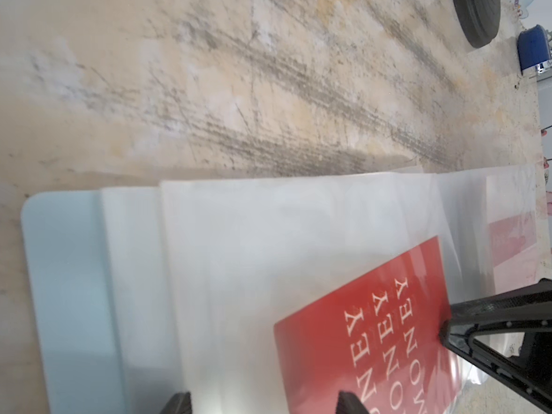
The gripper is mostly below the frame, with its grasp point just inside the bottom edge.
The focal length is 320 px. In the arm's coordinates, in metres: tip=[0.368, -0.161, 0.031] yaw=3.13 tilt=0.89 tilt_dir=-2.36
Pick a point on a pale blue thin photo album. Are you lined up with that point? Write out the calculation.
Pale blue thin photo album: at (64, 300)
Where the gripper would land, going straight down: (243, 401)
Offset right in the image ≈ -0.050 m
Offset up in the image ≈ 0.032 m
Image right, in the arm's axes = (cos(yaw), sin(yaw)) = (cos(3.13), sin(3.13)) = (-1.000, 0.012)
Image up, in the arm's axes = (-sin(yaw), cos(yaw)) = (-0.012, -1.000)
Move = offset right * image right + offset up * image up = -0.050 * (-1.000, 0.012) + 0.032 * (-0.012, -1.000) = (0.050, -0.033) m
New position = tip + move = (0.368, -0.161) + (0.050, -0.033) = (0.418, -0.194) m
Distance to move = sqrt(0.050^2 + (-0.033)^2) = 0.060 m
Lined up (within 0.02 m)? 0.060 >= 0.02, so no
